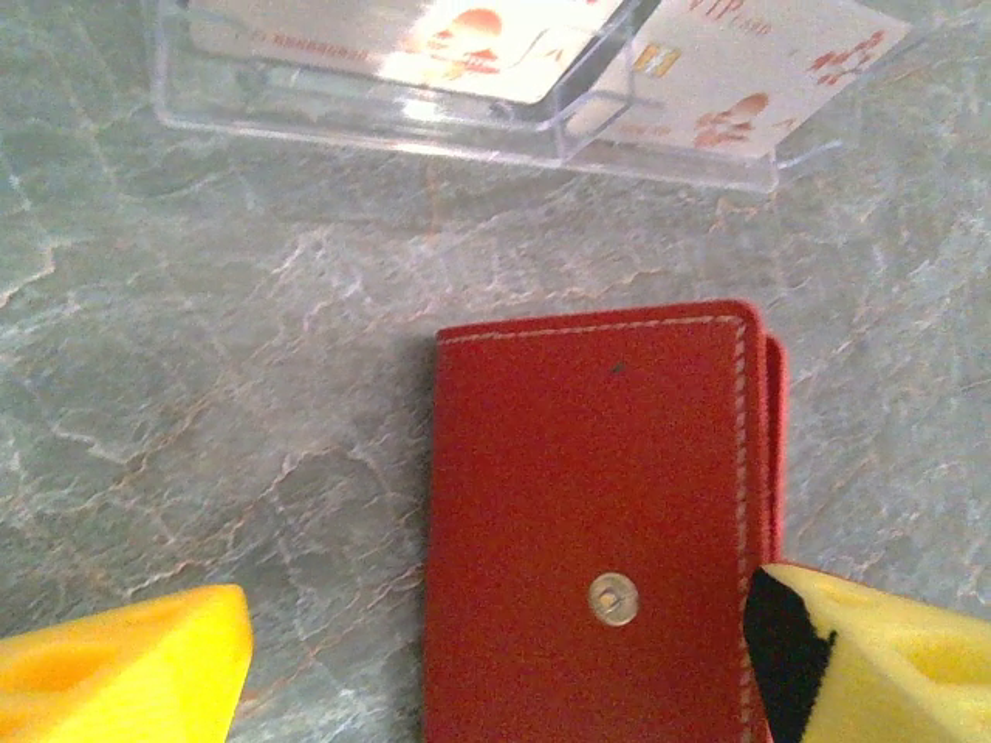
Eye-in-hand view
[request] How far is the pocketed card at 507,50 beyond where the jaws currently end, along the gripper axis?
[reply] 9.1 centimetres
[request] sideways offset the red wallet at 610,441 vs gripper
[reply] Right by 2.1 centimetres
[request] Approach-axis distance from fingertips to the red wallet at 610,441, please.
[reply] 2.8 centimetres
